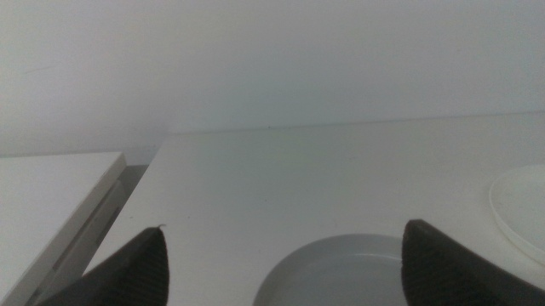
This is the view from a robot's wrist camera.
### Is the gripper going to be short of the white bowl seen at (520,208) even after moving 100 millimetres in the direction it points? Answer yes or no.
yes

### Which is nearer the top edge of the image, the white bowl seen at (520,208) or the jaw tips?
the white bowl seen at (520,208)

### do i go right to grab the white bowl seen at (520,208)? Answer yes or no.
yes

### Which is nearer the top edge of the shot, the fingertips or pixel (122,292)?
the fingertips

